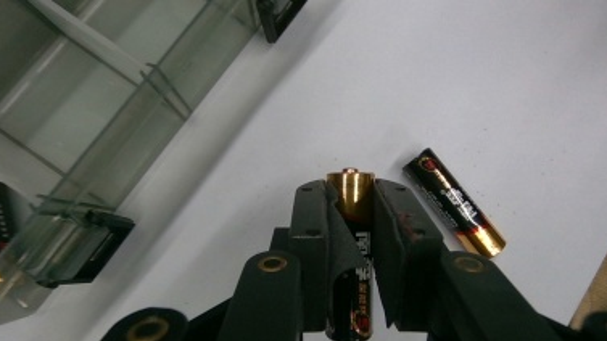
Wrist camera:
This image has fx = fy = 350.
1. real length of the black-and-copper battery at (482, 240)? [mm]
approximately 48 millimeters
2. Find the true width of the black-and-copper battery at (482, 240). [mm]
approximately 13 millimeters
3. Quick one: depth of the black-and-copper battery at (482, 240)? [mm]
approximately 134 millimeters
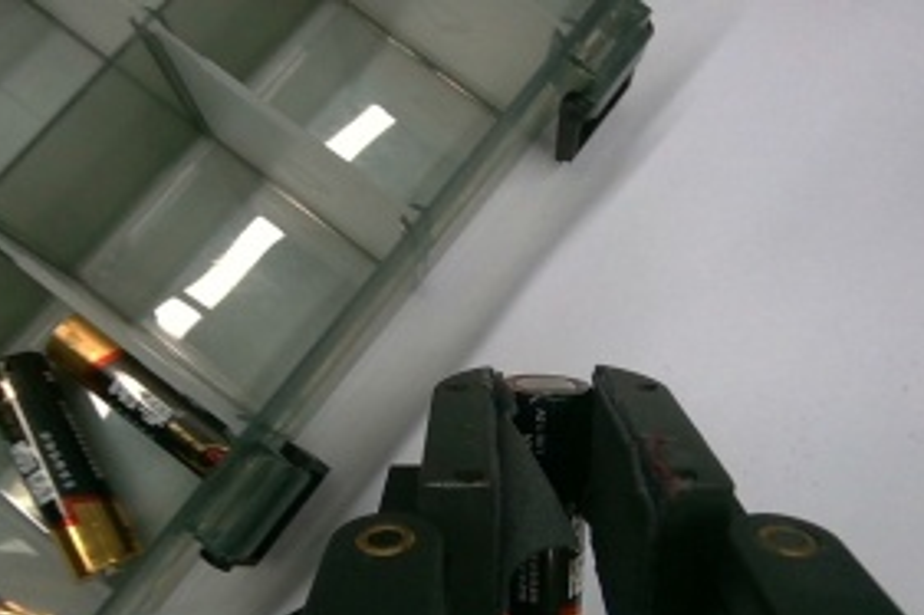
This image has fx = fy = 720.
4. Quick one: depth of the black-and-copper battery at (14, 383)? [mm]
approximately 145 millimeters
